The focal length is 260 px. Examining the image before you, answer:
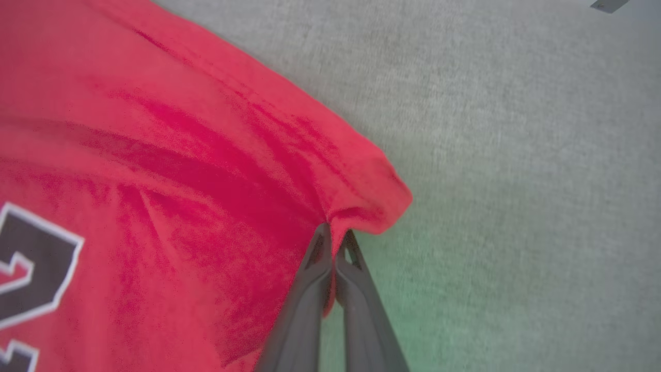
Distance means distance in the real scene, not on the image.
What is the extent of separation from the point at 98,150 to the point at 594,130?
23.4cm

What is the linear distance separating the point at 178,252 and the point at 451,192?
122 mm

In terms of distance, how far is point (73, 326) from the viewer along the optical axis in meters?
0.109

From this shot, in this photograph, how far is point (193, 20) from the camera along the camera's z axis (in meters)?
0.130

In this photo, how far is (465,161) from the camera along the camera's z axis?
11.7 centimetres

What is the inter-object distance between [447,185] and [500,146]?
3.2cm

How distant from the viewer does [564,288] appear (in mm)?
112

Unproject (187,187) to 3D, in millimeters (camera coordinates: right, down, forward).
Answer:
(-63, -8, 111)

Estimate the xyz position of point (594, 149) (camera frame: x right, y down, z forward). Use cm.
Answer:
(12.7, -2.8, 11.8)

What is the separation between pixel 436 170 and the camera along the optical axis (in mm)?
117

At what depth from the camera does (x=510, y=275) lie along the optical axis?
4.42 inches

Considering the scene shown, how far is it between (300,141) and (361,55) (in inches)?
2.19

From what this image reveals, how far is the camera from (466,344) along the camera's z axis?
110 mm

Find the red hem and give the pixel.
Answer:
(372,206)

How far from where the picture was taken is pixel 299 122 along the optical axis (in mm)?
112
